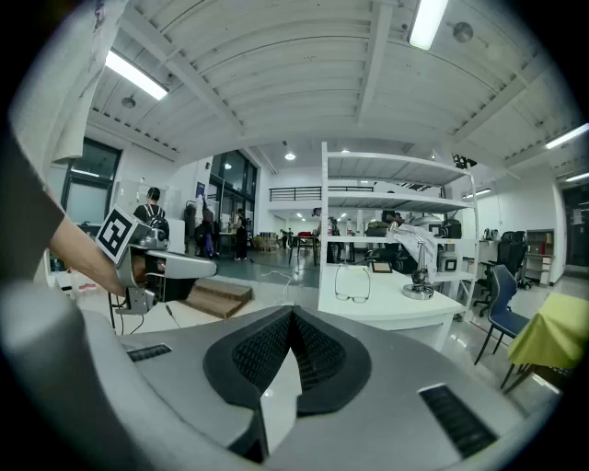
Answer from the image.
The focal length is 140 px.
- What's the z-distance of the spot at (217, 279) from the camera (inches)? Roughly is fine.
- 83 in
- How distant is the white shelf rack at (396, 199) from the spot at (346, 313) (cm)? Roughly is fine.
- 120 cm
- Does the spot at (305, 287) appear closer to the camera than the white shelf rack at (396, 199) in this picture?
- No
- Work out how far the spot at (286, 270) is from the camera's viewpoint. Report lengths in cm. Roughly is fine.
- 271 cm
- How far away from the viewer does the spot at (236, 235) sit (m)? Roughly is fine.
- 3.62 m
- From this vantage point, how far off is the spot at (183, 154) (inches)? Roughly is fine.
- 90 in
